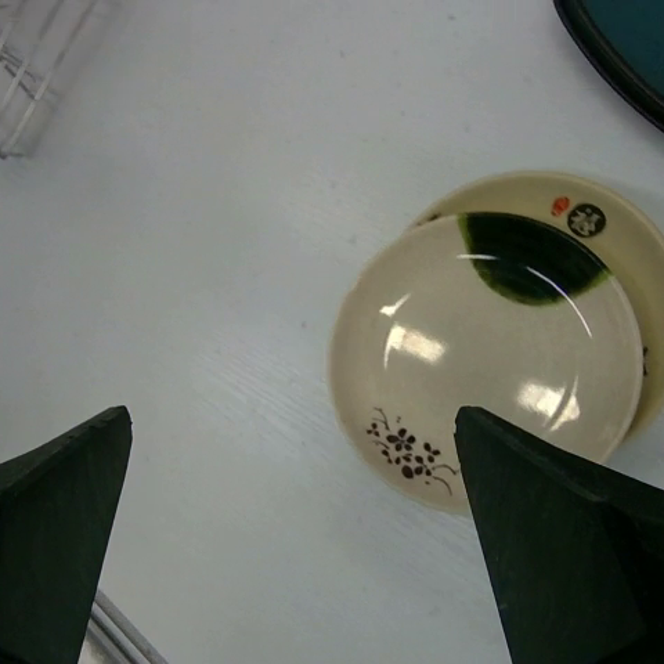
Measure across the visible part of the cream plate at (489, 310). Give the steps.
True span: about 14.8 cm
Edges: (335, 405), (629, 302)
Span in the image = sqrt((629 - 335)^2 + (405 - 302)^2) = 312 px
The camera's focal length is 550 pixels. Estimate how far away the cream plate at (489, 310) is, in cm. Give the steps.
Distance from the camera = focal length * true span / span in the image = 550 * 14.8 / 312 = 26.1 cm
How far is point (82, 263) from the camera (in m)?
0.469
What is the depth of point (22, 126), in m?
0.522
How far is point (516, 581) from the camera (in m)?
0.109
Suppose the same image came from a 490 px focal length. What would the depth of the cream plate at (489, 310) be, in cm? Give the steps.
Distance from the camera = focal length * true span / span in the image = 490 * 14.8 / 312 = 23.2 cm
